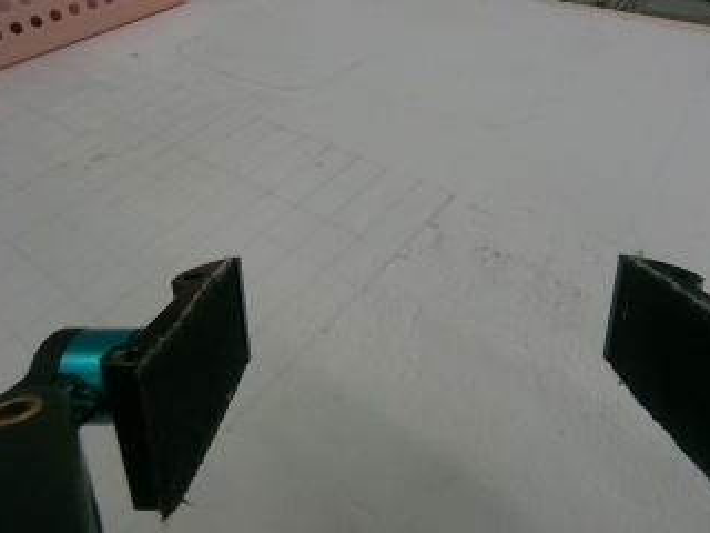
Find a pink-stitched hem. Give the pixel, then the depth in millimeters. I can't tell, because I don't see any pink-stitched hem.
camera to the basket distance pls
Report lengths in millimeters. The depth of the basket is 371 mm.
